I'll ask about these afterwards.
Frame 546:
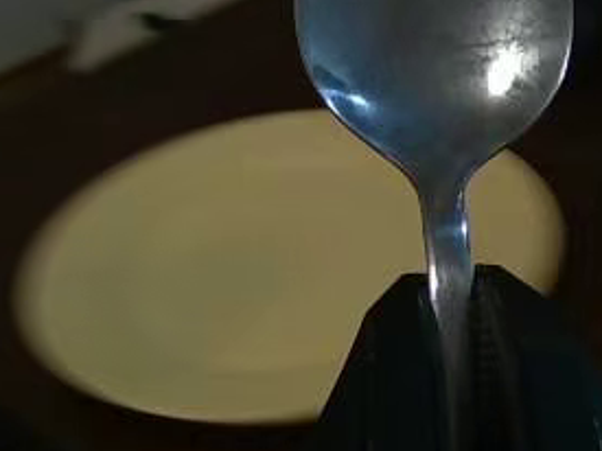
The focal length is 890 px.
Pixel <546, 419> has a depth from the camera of 75 millimeters.
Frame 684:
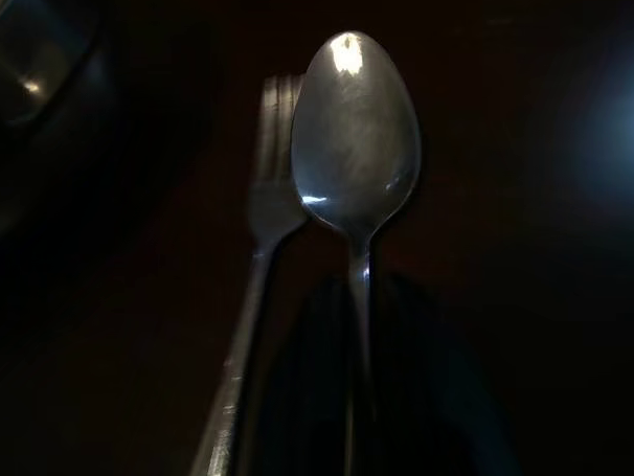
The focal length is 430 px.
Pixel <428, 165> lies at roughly 124 millimeters from the camera.
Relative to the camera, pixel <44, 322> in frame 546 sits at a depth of 317 millimeters.
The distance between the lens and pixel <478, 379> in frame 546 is 88 millimeters.
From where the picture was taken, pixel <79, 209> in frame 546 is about 386 millimeters away.
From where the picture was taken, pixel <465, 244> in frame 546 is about 109 millimeters away.
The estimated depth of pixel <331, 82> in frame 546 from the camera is 123 millimeters.
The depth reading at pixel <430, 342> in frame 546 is 88 millimeters.
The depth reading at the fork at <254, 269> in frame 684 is 117 millimeters.
